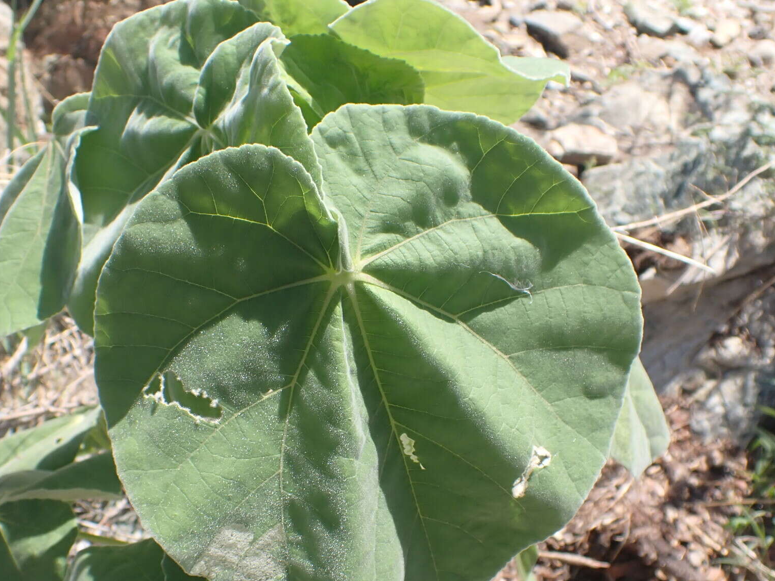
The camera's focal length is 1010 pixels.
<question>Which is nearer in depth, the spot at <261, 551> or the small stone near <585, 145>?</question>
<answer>The spot at <261, 551>.</answer>
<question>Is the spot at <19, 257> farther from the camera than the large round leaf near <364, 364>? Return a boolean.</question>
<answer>True</answer>
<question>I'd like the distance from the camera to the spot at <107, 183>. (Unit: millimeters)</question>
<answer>291 mm.</answer>
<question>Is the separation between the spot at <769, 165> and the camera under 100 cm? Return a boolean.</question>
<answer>True</answer>
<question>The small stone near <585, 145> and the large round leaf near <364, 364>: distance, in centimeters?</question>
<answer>30.1 cm.</answer>
